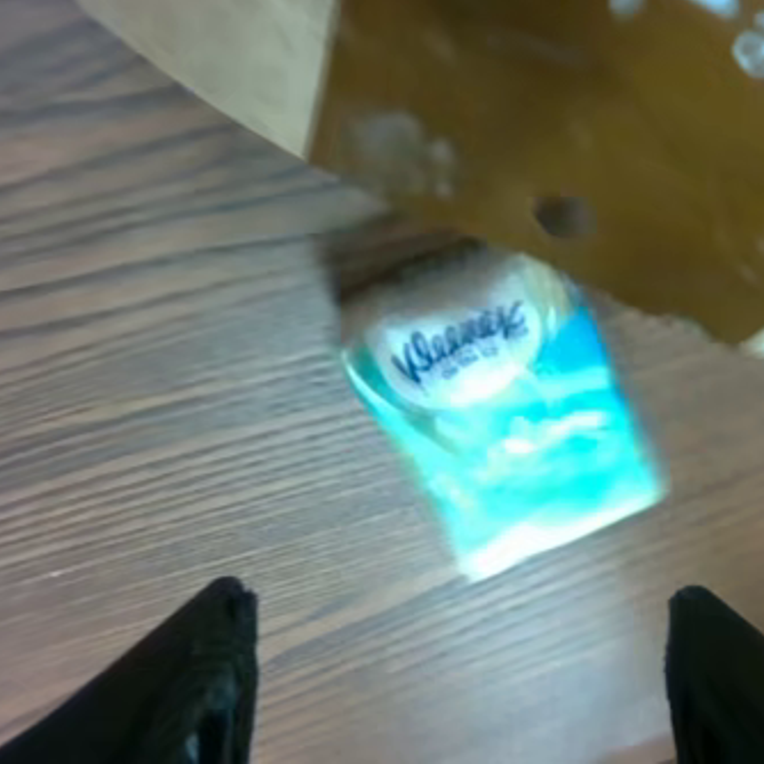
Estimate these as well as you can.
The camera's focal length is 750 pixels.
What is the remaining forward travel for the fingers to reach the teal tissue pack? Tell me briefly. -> Around 65 millimeters forward.
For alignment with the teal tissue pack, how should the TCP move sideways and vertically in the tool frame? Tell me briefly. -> It needs 1 millimeter to the left and 4 millimeters up.
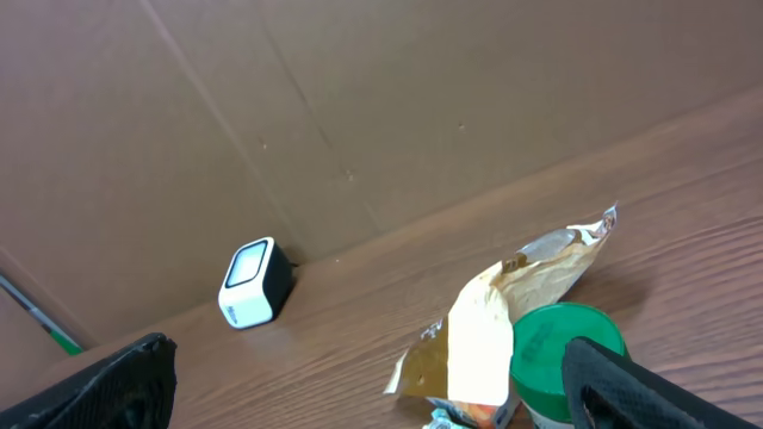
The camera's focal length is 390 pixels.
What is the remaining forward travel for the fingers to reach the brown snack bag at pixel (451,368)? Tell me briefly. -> Around 109 millimeters forward.
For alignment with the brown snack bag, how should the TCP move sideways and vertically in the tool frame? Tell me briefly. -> It needs 45 millimeters to the right and 119 millimeters down.
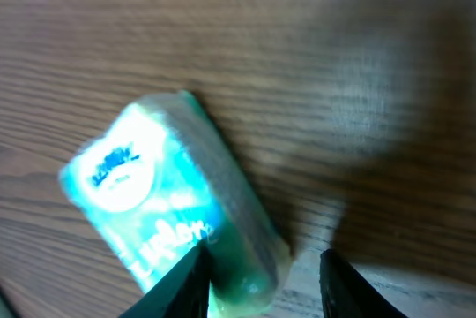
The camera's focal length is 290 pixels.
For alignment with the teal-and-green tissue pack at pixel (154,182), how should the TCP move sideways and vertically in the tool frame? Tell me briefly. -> It needs 36 millimeters to the left and 28 millimeters up.
